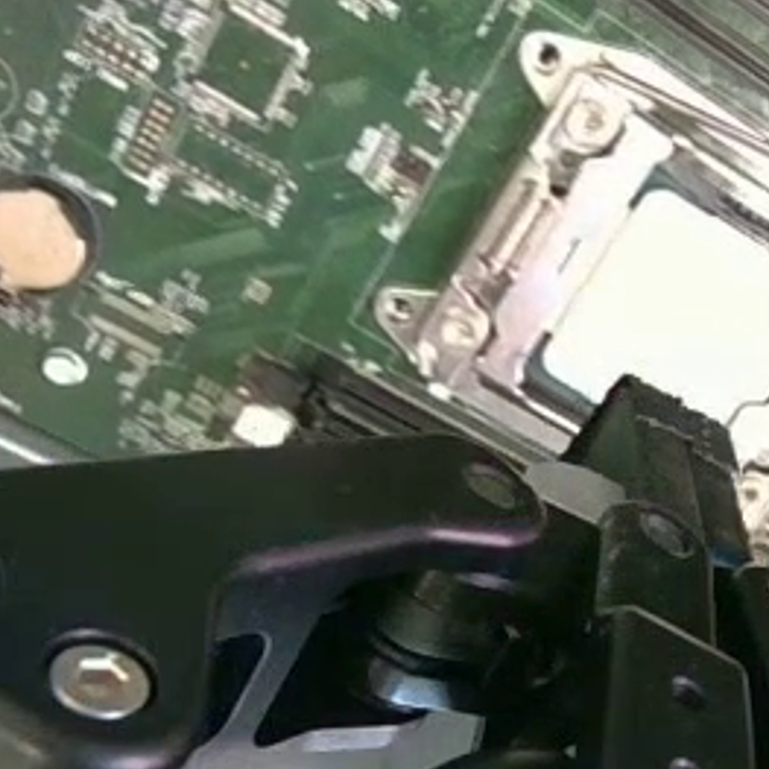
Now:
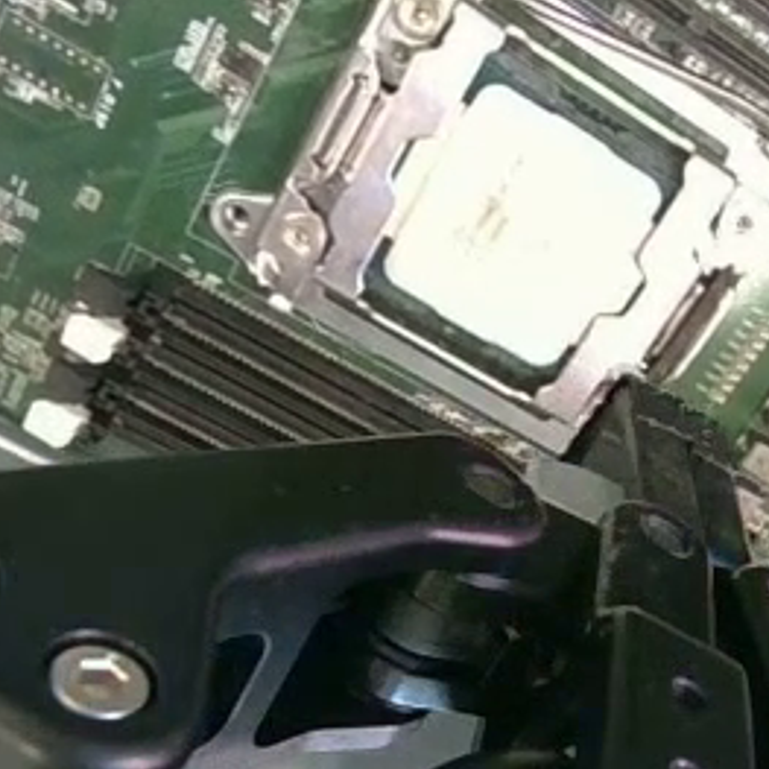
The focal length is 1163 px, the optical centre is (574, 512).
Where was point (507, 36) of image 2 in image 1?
[674, 145]
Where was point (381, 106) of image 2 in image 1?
[549, 209]
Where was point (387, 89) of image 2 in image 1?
[556, 193]
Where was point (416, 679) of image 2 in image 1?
moved
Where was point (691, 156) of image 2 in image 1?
out of view
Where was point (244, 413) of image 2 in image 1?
hidden
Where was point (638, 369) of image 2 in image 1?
out of view
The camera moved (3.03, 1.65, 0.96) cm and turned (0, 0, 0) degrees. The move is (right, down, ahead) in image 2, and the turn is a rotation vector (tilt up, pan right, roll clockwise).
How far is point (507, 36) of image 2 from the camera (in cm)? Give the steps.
In image 1: (674, 145)
Lens distortion: small
Corrected for the turn = (674, 145) rotated by (0, 0, 0) degrees = (674, 145)
Parallax in x = 674 - 507 = 167 px
Pixels from centre = 674 - 574 = 100 px
Depth = (focal length * move right - pixels from centre * move ahead) / parallax = (1163 * 3.03 - 100 * 0.96) / 167 = (3523.89 - 96) / 167 = 3427.89 / 167 = 20.5 cm
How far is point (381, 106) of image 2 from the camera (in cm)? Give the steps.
In image 1: (549, 209)
Lens distortion: small
Corrected for the turn = (549, 209) rotated by (0, 0, 0) degrees = (549, 209)
Parallax in x = 549 - 381 = 168 px
Pixels from centre = 549 - 574 = -25 px
Depth = (focal length * move right - pixels from centre * move ahead) / parallax = (1163 * 3.03 - (-25) * 0.96) / 168 = (3523.89 - (-24)) / 168 = 3547.89 / 168 = 21.1 cm
